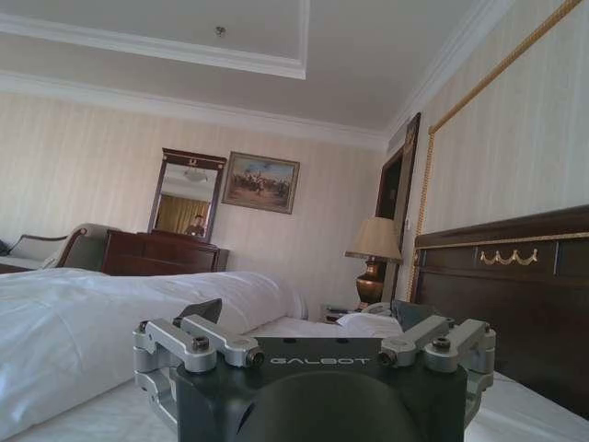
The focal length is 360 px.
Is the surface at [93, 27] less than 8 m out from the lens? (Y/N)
Y

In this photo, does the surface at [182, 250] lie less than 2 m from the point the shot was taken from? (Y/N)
N

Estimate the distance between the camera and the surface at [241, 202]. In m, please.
3.99

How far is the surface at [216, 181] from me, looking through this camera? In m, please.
3.98

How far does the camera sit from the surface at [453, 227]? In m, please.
1.88

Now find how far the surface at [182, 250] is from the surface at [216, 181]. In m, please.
0.90

